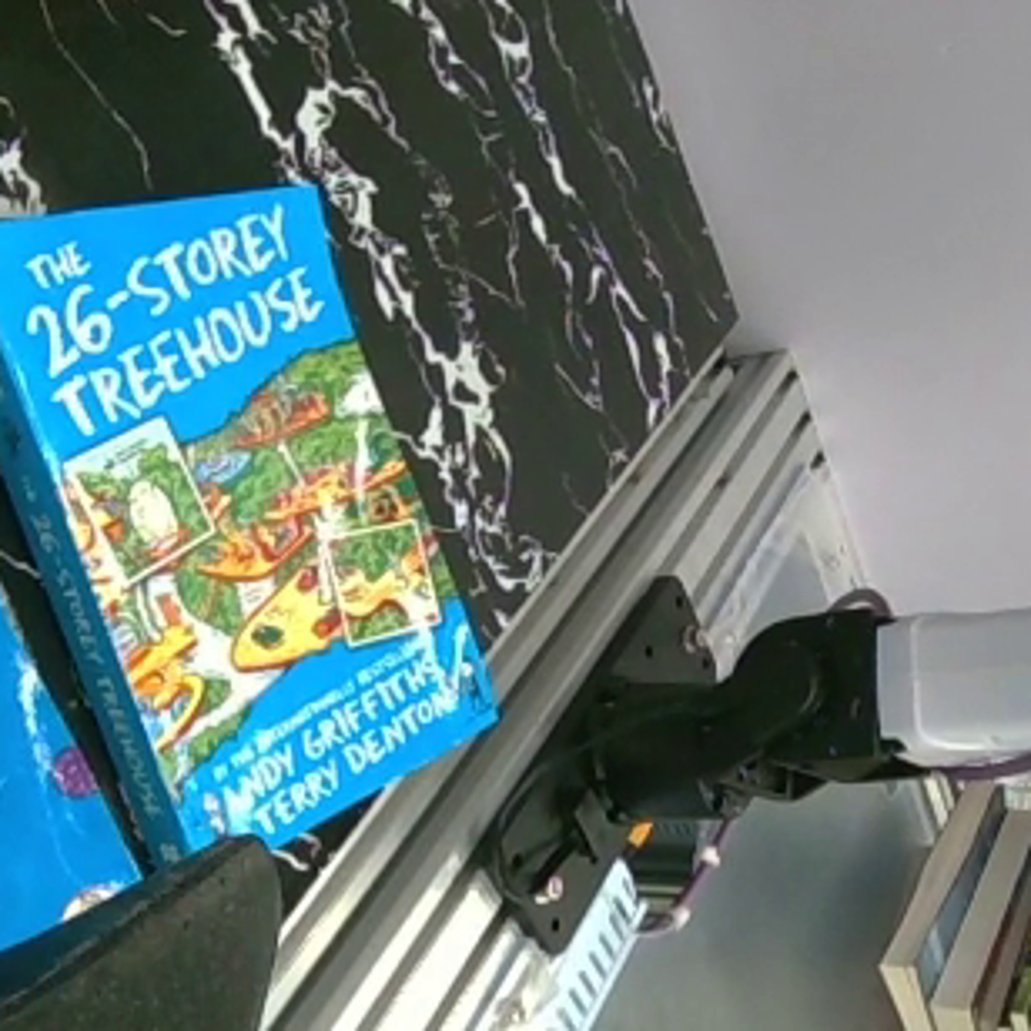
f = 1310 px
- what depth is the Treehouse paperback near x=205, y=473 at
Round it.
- About 40 cm
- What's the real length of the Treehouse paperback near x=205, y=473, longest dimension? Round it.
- About 20 cm
